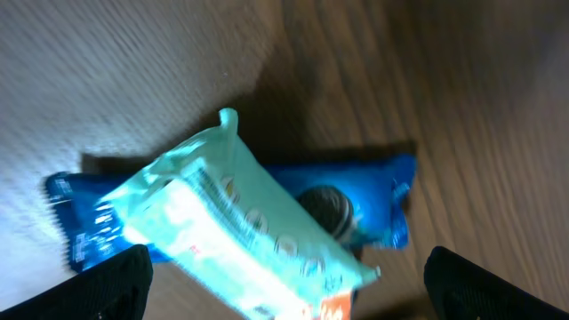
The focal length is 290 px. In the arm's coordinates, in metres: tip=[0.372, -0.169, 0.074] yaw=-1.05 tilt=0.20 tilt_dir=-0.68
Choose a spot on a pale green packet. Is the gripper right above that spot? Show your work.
Pale green packet: pixel (202, 204)
Spot straight below the gripper: (269, 206)
Gap right in the picture ≈ -0.028 m
Gap up in the picture ≈ 0.008 m
Picture right, in the arm's axes = (cos(yaw), sin(yaw)) = (cos(-1.05), sin(-1.05)) = (0.498, -0.867)
Picture up, in the arm's axes = (-sin(yaw), cos(yaw)) = (0.867, 0.498)
Move = gap right × picture right + gap up × picture up = -0.028 × (0.498, -0.867) + 0.008 × (0.867, 0.498) = (-0.007, 0.028) m
Target = tip + move = (0.372, -0.169) + (-0.007, 0.028) = (0.365, -0.141) m
Length of the move = √((-0.007)² + 0.028²) = 0.029 m
Lined up (within 0.02 m)? 0.029 ≥ 0.02, so no
